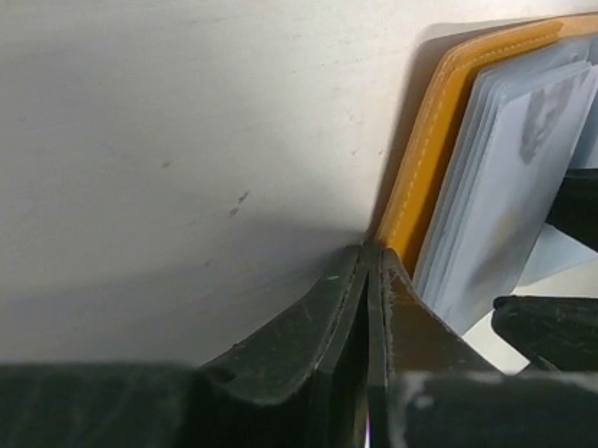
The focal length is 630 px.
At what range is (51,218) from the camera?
90 mm

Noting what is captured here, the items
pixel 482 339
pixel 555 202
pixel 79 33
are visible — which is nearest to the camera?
pixel 79 33

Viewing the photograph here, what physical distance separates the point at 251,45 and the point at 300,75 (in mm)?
13

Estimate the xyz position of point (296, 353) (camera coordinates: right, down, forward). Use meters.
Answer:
(0.000, 0.017, 0.084)

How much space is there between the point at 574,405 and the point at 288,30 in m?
0.079

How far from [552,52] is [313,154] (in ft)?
0.240

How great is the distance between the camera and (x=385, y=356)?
0.082 m

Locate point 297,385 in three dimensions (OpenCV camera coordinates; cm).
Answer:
(0.0, 1.7, 6.8)

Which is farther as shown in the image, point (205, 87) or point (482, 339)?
point (482, 339)

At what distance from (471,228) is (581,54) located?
0.056 m

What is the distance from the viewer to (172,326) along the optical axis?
119mm

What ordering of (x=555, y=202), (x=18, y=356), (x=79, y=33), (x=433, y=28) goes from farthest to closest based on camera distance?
1. (x=555, y=202)
2. (x=433, y=28)
3. (x=18, y=356)
4. (x=79, y=33)

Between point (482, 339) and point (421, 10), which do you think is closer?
point (421, 10)

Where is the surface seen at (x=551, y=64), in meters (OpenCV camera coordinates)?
(0.061, -0.039, 0.143)

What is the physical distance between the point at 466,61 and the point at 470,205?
0.036m

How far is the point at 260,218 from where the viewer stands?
0.119 m

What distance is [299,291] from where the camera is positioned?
0.142 metres

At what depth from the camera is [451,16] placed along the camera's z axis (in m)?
0.124

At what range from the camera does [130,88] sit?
8.6cm

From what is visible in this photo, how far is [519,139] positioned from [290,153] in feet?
0.205

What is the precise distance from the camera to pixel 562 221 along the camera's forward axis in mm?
189

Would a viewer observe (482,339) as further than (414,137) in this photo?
Yes

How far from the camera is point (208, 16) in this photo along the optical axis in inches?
3.44
